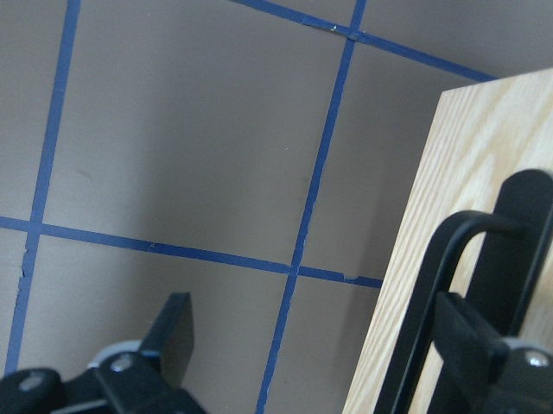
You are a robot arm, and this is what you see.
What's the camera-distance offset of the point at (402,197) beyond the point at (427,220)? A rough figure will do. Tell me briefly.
Just about 18 cm.
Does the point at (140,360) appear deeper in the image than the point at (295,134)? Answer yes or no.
No
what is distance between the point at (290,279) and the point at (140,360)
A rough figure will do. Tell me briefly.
Somewhere around 31 cm.
